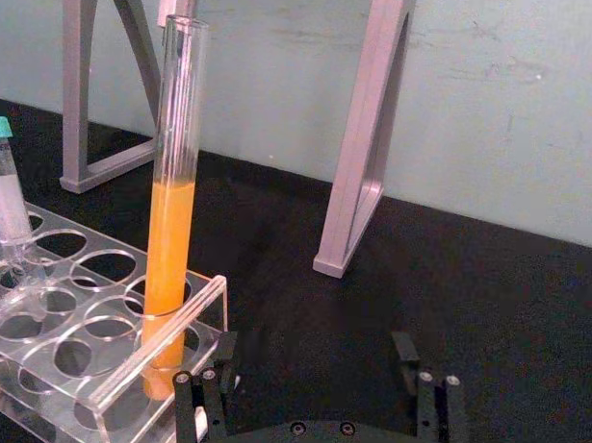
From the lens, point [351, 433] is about 4.1 inches away.
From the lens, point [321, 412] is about 8.2 inches away.
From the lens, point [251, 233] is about 13.9 inches away.
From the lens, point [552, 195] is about 15.1 inches away.
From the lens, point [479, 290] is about 12.2 inches away.
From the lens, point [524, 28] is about 13.1 inches away.
